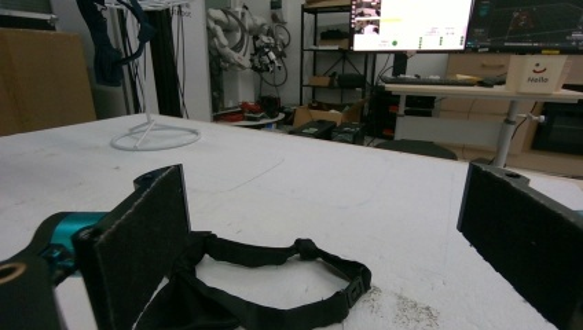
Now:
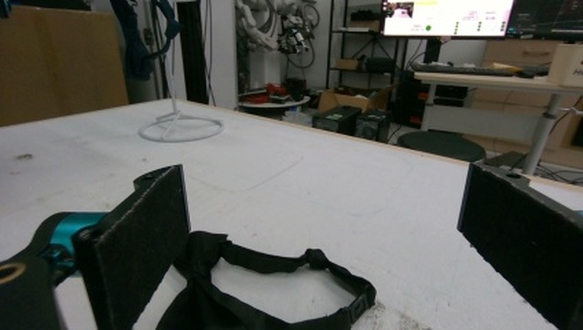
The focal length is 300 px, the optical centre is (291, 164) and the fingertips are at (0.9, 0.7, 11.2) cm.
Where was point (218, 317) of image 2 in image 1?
[205, 311]
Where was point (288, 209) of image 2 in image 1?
[272, 206]
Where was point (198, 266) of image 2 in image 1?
[181, 260]
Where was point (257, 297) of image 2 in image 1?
[247, 290]
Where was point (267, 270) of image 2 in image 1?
[255, 263]
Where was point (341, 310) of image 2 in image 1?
[338, 293]
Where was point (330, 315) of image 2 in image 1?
[327, 298]
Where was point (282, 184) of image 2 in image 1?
[265, 184]
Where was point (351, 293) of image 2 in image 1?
[345, 280]
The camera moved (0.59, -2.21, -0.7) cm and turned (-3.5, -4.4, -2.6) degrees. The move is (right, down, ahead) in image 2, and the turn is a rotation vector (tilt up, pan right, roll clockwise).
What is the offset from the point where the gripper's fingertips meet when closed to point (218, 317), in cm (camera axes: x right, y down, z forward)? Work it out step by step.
Match in image 1: (205, 311)
Lens distortion: small
Without the rotation = (205, 311) rotated by (3.5, 4.4, 2.6) degrees = (226, 283)
Disparity in y = 283 - 317 = -34 px
Pixels from centre = 283 - 164 = 119 px
Depth = (focal length × move down - pixels from centre × move ahead) / disparity = (300 × (-2.21) - 119 × (-0.7)) / (-34) = (-663 - (-83.3)) / (-34) = -579.7 / (-34) = 17.1 cm
Right of the camera = (x - centre x) × depth / focal length = (218 - 291) × 17.1 / 300 = -4.2 cm
Down from the camera = (y - centre y) × depth / focal length = (317 - 164) × 17.1 / 300 = 8.7 cm
From the fingertips = (right, down, depth) - fingertips = (-4.2, 8.7, 17.1) - (0.9, 0.7, 11.2) = (-5.1, 8.0, 5.9) cm
Between the fingers? no
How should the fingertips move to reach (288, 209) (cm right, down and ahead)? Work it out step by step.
Match in image 1: (272, 206)
Lens distortion: small
Without the rotation = (272, 206) rotated by (3.5, 4.4, 2.6) degrees = (294, 187)
Disparity in y = 187 - 209 = -22 px
Pixels from centre = 187 - 164 = 23 px
Depth = (focal length × move down - pixels from centre × move ahead) / disparity = (300 × (-2.21) - 23 × (-0.7)) / (-22) = (-663 - (-16.1)) / (-22) = -646.9 / (-22) = 29.4 cm
Right of the camera = (x - centre x) × depth / focal length = (288 - 291) × 29.4 / 300 = -0.3 cm
Down from the camera = (y - centre y) × depth / focal length = (209 - 164) × 29.4 / 300 = 4.4 cm
From the fingertips = (right, down, depth) - fingertips = (-0.3, 4.4, 29.4) - (0.9, 0.7, 11.2) = (-1.2, 3.7, 18.2) cm
Between the fingers? no
